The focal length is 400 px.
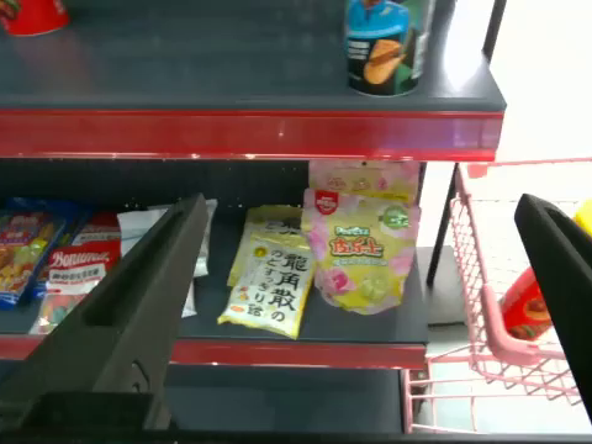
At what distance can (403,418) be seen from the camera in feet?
2.96

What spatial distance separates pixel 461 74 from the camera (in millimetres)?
338

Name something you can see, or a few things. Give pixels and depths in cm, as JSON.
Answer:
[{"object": "yellow-lidded can", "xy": [533, 308], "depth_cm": 44.3}]

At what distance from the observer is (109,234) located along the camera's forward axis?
78.9 centimetres

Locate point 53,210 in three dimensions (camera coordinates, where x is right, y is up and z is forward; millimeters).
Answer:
(-479, 23, 837)

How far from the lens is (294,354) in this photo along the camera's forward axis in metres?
0.65

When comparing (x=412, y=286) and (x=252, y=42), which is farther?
(x=412, y=286)

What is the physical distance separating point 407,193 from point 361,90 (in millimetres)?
329

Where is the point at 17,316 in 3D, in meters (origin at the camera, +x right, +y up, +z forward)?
(-0.463, -0.158, 0.711)

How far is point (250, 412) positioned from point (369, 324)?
47.5cm

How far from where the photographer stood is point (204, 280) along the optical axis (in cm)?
72.4

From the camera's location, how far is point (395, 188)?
62.6 centimetres

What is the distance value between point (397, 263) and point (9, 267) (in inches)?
26.55

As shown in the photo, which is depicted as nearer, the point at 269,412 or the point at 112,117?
the point at 112,117

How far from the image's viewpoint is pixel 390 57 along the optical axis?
0.30 metres

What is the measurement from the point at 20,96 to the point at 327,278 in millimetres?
438

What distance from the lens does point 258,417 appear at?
37.31 inches
